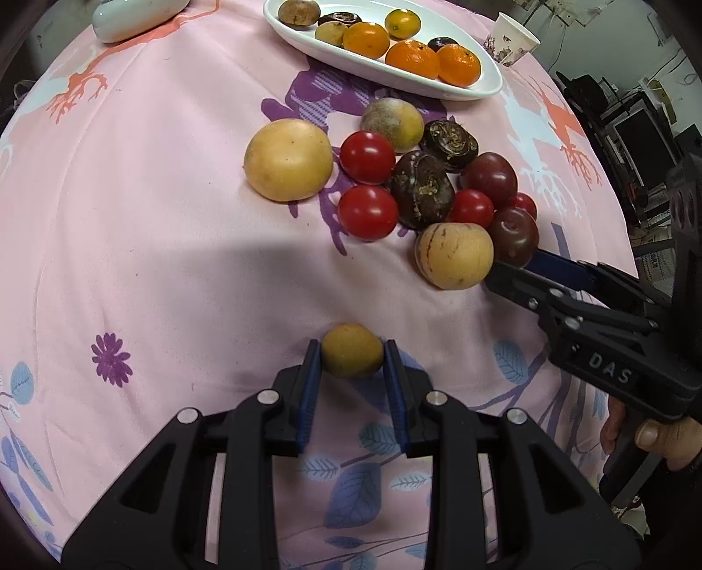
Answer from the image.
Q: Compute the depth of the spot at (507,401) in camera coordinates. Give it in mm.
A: It's roughly 146mm from the lens.
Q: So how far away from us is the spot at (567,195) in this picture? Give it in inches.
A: Depth: 8.6in.
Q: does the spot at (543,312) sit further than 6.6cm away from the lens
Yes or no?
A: Yes
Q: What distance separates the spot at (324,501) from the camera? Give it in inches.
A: 4.1in or so.
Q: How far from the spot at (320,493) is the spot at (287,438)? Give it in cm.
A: Roughly 7.7cm in a straight line.
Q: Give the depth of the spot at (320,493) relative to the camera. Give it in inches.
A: The camera is 4.2in from the spot at (320,493).
